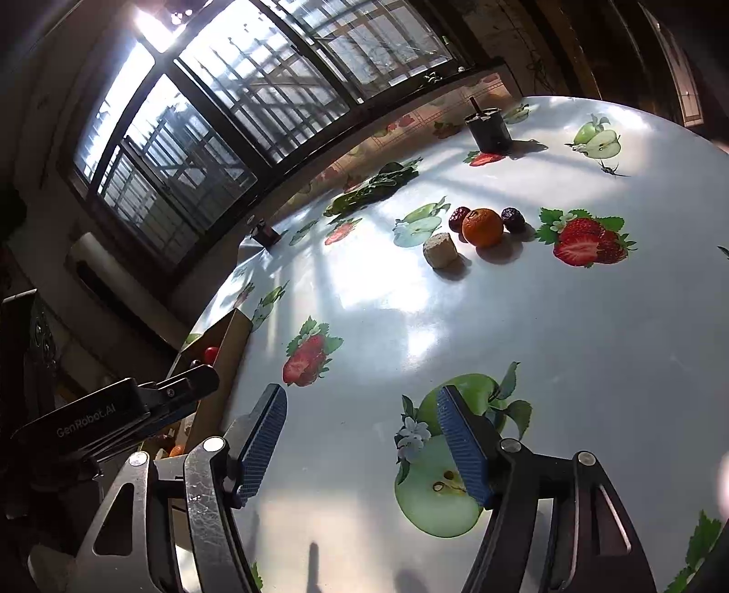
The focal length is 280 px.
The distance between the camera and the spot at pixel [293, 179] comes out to 49 in.
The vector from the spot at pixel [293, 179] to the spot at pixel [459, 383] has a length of 54 in.
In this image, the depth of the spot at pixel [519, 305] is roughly 6 in.
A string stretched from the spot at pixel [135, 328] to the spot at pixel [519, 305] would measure 87 in.
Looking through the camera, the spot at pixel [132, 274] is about 62 in away.
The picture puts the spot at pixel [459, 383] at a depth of 6 in.
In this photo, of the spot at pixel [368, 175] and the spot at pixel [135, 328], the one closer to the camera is the spot at pixel [368, 175].
